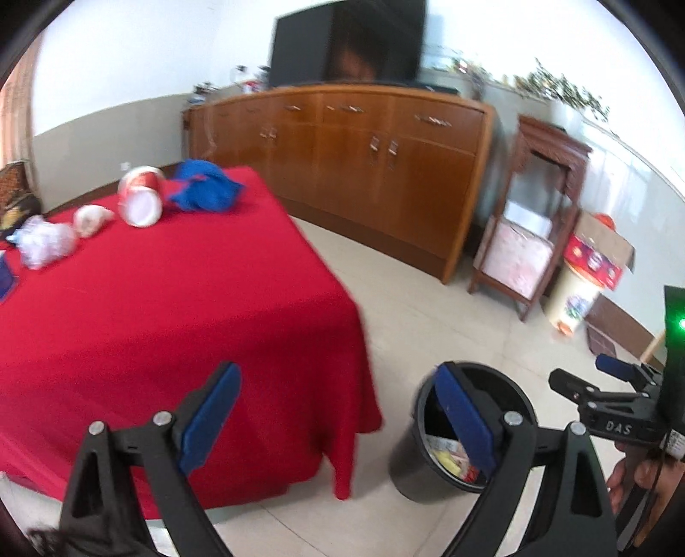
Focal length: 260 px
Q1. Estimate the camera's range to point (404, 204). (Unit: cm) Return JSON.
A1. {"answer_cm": 102.8}

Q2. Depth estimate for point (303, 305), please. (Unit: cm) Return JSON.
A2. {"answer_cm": 17.7}

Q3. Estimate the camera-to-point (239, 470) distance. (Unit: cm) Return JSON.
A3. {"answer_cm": 25.2}

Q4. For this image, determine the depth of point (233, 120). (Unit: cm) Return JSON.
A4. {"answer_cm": 141.5}

